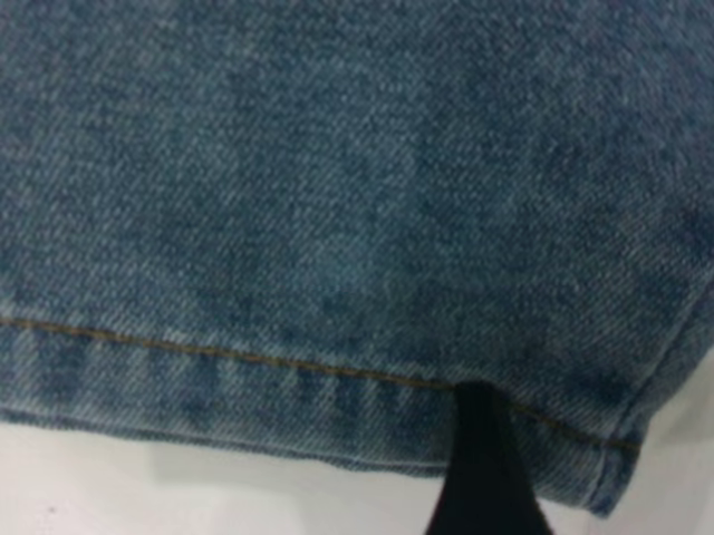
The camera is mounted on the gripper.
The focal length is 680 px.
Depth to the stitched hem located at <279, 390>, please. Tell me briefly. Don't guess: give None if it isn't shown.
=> 12.3 cm from the camera.
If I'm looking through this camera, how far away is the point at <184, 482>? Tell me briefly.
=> 13.2 cm from the camera.
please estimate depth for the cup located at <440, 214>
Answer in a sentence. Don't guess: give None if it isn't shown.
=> None
